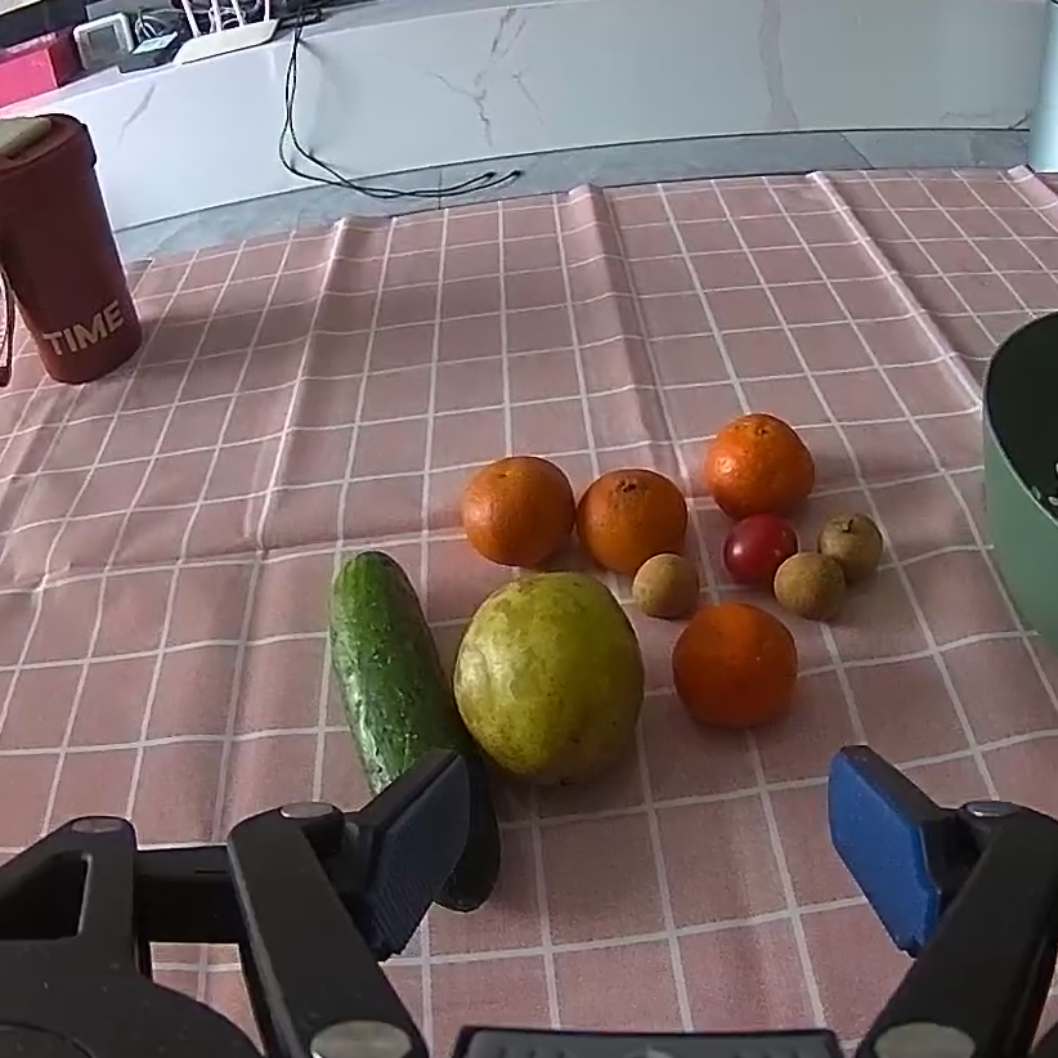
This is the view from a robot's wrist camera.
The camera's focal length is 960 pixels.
- To drag the small red fruit near 758,542 away from the cucumber near 394,693, should I pull it rightward in the picture?
- Yes.
- From the camera's viewpoint, would 'go right of the small red fruit near 758,542' be a good hint for finding the big yellow-green fruit near 551,653?
- No.
